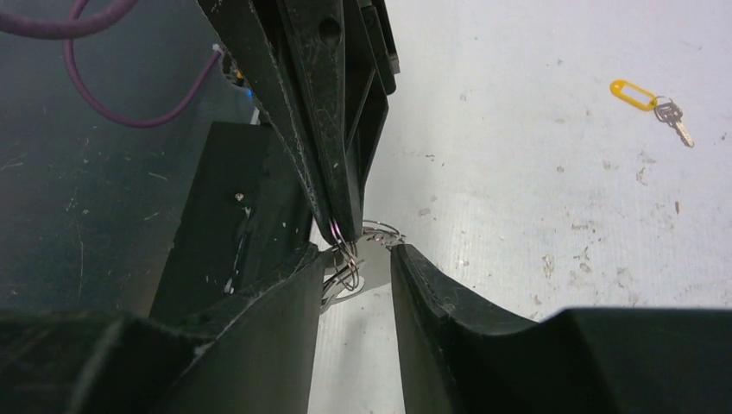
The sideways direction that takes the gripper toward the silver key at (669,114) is right.
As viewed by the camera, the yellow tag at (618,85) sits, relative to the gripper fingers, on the right.
